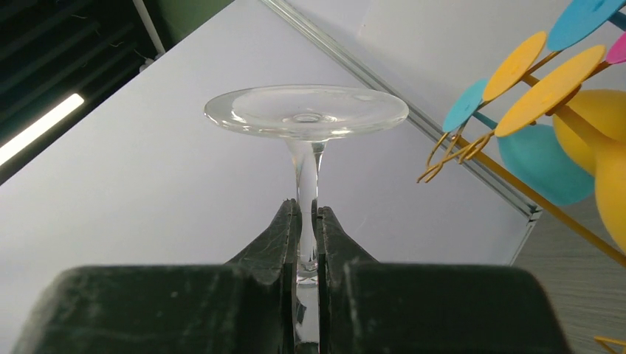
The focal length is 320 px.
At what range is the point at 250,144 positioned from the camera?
0.748m

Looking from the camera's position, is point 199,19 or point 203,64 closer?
point 203,64

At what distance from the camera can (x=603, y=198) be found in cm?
21.4

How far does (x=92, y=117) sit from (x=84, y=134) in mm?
42

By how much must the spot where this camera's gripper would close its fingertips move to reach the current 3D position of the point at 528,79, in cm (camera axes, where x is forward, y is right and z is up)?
(15.5, 20.9, 11.2)

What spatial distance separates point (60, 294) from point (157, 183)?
73.5cm

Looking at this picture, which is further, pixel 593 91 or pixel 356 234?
pixel 356 234

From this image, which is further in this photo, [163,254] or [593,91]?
[163,254]

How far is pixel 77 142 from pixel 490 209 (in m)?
0.979

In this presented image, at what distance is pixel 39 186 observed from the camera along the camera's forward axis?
657 mm

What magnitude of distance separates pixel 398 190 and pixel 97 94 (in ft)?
6.905

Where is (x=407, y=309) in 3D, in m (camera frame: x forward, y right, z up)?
(0.032, 0.009, -0.013)

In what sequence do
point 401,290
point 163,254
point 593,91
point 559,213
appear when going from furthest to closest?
1. point 163,254
2. point 559,213
3. point 593,91
4. point 401,290

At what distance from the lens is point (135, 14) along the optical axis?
1950 mm

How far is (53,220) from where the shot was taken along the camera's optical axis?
0.644m

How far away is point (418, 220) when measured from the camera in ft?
2.508

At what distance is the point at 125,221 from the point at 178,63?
392 mm

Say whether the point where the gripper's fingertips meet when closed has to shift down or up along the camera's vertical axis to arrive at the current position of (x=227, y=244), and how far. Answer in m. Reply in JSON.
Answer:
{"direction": "down", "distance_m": 0.126}

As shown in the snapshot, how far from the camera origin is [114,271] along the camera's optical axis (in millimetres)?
34

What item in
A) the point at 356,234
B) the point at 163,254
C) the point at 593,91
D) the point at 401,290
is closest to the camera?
the point at 401,290

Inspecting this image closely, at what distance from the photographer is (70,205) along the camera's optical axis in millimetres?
657

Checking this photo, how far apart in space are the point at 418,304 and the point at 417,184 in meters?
0.793

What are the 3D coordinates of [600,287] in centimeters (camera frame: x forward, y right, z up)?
(47.4, 42.8, -16.5)

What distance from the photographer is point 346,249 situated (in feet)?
0.303

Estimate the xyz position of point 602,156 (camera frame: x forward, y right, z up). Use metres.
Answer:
(0.208, 0.189, 0.014)

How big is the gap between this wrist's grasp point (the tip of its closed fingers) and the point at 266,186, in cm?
59.0

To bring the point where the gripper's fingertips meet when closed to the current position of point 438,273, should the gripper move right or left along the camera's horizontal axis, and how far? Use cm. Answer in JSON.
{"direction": "right", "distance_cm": 1.6}
